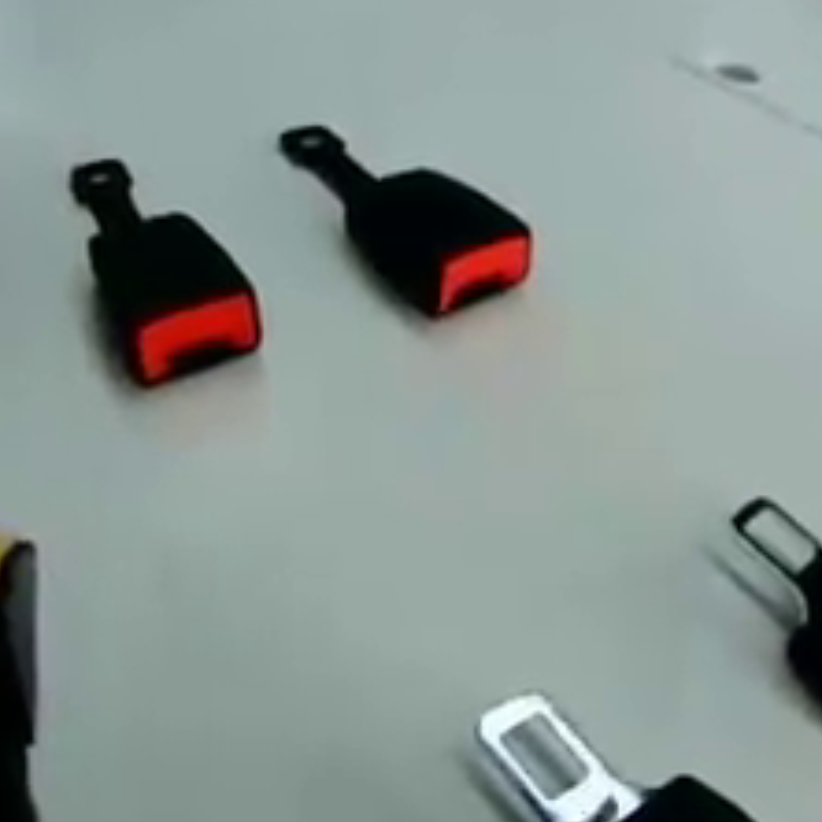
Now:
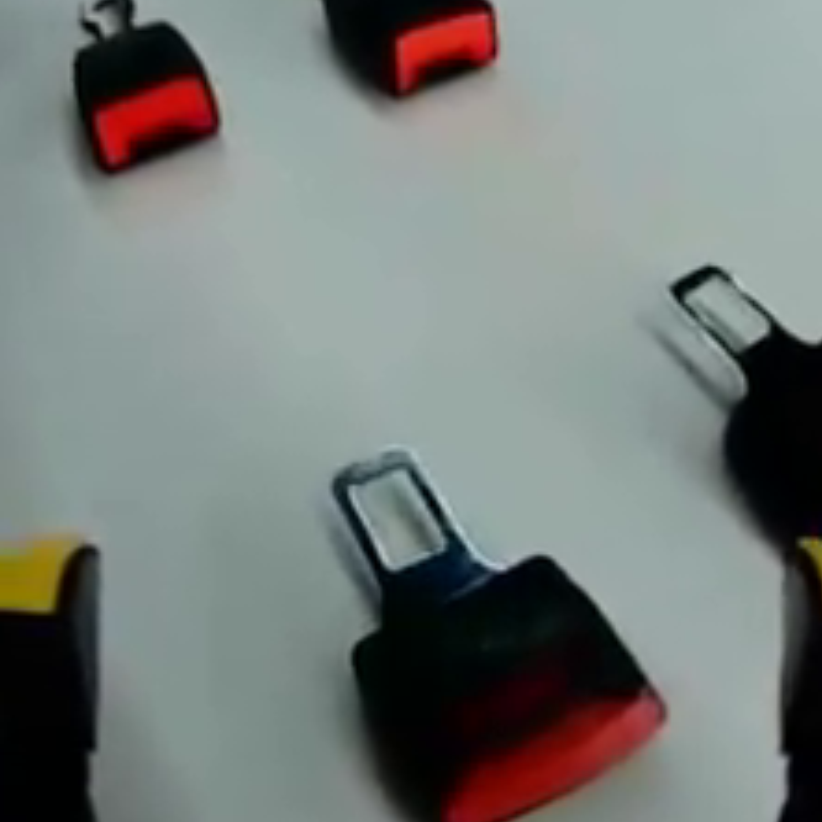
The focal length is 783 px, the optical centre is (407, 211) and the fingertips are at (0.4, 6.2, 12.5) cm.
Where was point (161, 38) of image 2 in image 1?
[187, 237]
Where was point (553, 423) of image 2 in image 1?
[645, 651]
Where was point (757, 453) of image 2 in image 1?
out of view
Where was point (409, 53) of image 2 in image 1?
[454, 277]
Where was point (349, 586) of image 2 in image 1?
out of view
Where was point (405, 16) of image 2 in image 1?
[450, 240]
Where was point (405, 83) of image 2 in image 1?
[444, 304]
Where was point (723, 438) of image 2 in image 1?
[788, 652]
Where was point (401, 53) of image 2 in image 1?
[447, 277]
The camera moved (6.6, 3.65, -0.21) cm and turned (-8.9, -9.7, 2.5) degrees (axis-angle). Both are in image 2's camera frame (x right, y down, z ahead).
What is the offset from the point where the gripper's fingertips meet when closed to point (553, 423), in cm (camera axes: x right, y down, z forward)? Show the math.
Match in image 1: (645, 651)
Lens distortion: too large to triangulate
Estimated depth: about 19.5 cm
Right of the camera: about 3.8 cm
Down from the camera: about 5.5 cm
Offset = (right, down, depth) - fingertips = (3.8, 5.5, 19.5) - (0.4, 6.2, 12.5) = (3.4, -0.7, 7.0) cm
Between the fingers? no
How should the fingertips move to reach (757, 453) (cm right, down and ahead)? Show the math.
Match in image 1: out of view, so can't triangulate
Estimated depth: about 16.7 cm
Right of the camera: about 8.3 cm
Down from the camera: about 5.8 cm
Offset = (right, down, depth) - fingertips = (8.3, 5.8, 16.7) - (0.4, 6.2, 12.5) = (7.9, -0.4, 4.2) cm
Between the fingers? no
